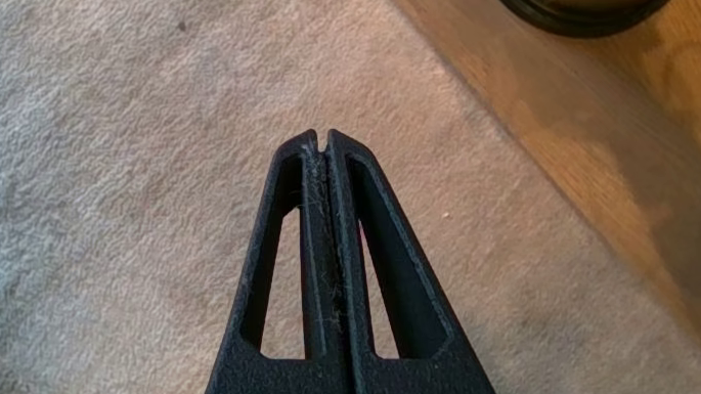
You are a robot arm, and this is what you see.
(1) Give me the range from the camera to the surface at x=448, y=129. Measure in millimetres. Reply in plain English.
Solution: Relative to the camera, the surface at x=448, y=129 sits at a depth of 707 mm.
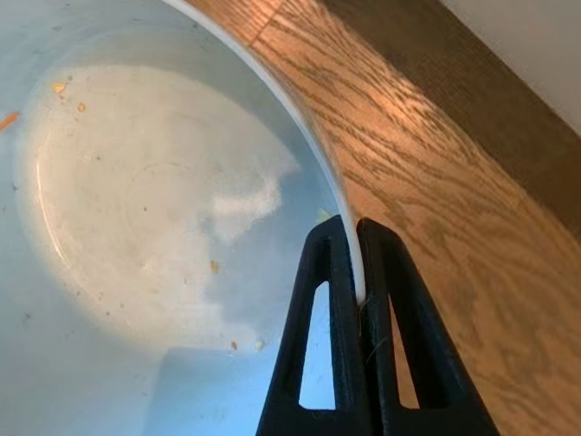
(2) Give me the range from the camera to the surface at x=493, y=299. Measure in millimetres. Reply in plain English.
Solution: Relative to the camera, the surface at x=493, y=299 sits at a depth of 608 mm.
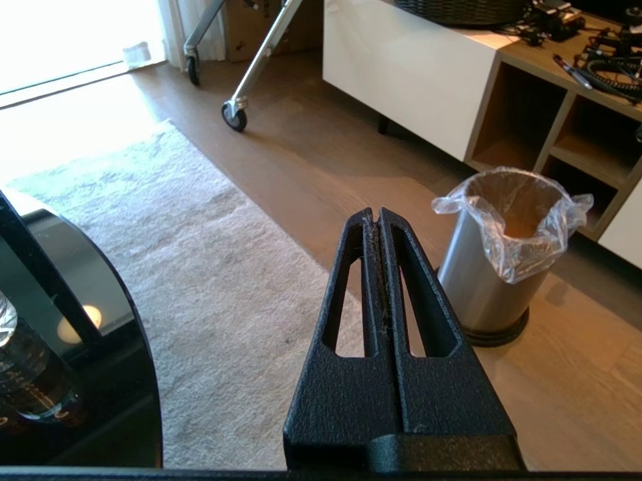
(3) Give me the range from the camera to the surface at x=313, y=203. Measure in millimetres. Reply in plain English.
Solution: Relative to the camera, the surface at x=313, y=203 sits at a depth of 1224 mm.
